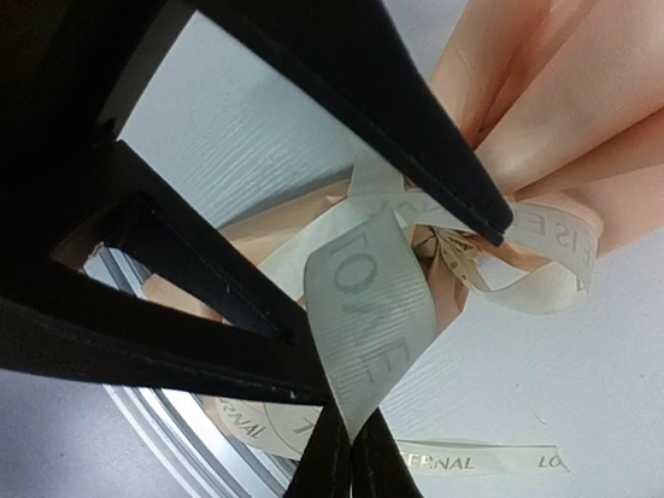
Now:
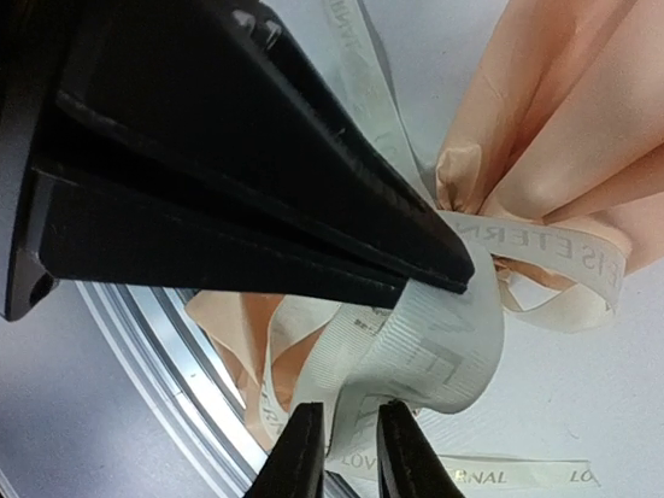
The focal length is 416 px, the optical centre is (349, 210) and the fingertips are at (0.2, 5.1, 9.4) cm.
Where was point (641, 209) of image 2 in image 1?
[616, 188]
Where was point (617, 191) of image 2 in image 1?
[593, 167]
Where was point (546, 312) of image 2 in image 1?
[516, 293]
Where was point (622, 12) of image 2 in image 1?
out of view
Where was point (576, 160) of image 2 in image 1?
[552, 133]
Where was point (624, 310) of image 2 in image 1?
[595, 294]
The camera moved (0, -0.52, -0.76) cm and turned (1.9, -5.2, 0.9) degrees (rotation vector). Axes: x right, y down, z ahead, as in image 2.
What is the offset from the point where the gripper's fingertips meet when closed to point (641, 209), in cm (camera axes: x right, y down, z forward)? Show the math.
Same point in image 1: (616, 188)
Lens distortion: too large to triangulate
Depth by eye ≈ 13.0 cm
Right of the camera ≈ 11.0 cm
Down from the camera ≈ -0.1 cm
Offset = (right, down, depth) - fingertips = (11.0, -0.1, 13.0) - (0.2, 5.1, 9.4) = (10.8, -5.2, 3.6) cm
Between the fingers? no
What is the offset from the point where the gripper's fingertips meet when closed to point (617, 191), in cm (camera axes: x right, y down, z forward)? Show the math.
Same point in image 1: (593, 167)
Lens distortion: too large to triangulate
Depth by eye ≈ 12.3 cm
Right of the camera ≈ 9.3 cm
Down from the camera ≈ -0.7 cm
Offset = (right, down, depth) - fingertips = (9.3, -0.7, 12.3) - (0.2, 5.1, 9.4) = (9.1, -5.8, 2.9) cm
Between the fingers? no
